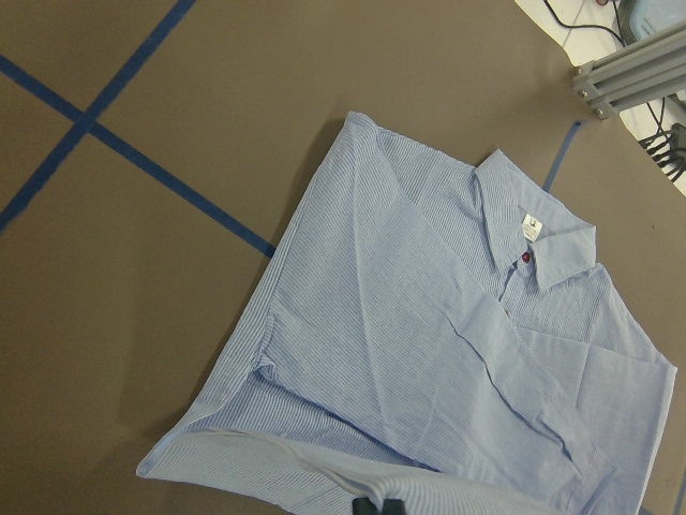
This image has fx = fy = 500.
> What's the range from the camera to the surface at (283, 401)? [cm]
41.0
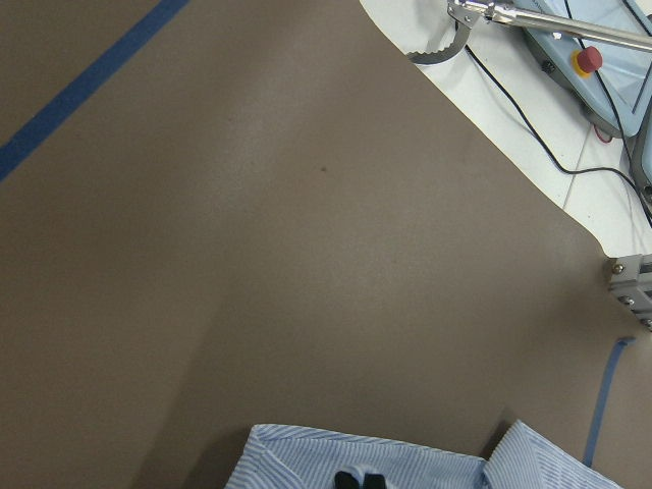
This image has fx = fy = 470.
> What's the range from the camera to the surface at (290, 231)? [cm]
26.3
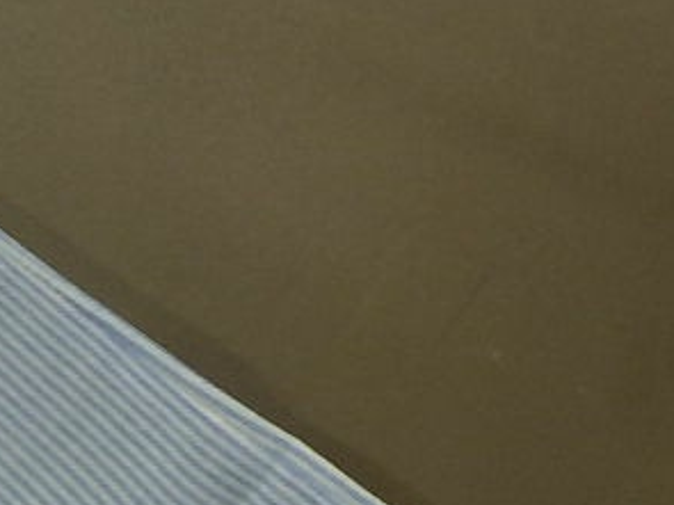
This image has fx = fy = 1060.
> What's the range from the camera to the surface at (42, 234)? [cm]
20.3
